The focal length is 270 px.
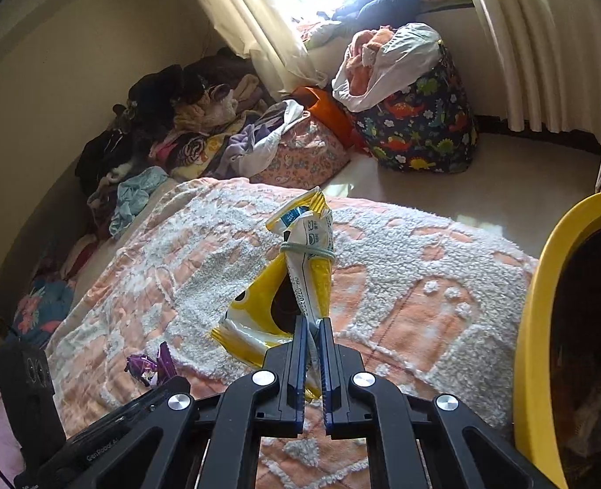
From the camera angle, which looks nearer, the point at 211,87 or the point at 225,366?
the point at 225,366

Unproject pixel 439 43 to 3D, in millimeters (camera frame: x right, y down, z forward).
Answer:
(471, -716, 658)

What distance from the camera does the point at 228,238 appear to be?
1.085 feet

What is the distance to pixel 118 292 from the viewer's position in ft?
1.555

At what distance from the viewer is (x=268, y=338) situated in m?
0.124

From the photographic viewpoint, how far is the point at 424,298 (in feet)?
0.554

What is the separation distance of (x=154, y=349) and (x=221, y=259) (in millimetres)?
137

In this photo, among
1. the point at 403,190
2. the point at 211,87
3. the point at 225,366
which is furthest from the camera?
the point at 211,87

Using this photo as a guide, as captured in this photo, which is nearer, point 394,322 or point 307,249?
point 307,249

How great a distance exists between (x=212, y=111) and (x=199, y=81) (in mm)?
221

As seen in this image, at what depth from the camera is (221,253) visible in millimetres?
319

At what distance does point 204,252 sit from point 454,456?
0.345 metres

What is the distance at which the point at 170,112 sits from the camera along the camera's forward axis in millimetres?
1343

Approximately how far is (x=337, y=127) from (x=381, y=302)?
139.1cm

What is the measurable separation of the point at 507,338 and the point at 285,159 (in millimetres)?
1215

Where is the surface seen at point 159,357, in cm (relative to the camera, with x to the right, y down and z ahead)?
(-11.4, 8.8, 18.1)

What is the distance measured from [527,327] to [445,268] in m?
0.084

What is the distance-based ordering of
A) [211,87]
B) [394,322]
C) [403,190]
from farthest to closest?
1. [211,87]
2. [403,190]
3. [394,322]

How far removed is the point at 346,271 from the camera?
8.71 inches

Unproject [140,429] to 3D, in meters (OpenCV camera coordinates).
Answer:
(-0.043, 0.048, 0.050)

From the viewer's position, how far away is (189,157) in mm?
1437

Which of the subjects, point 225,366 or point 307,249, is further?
point 225,366

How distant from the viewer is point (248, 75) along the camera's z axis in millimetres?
1473
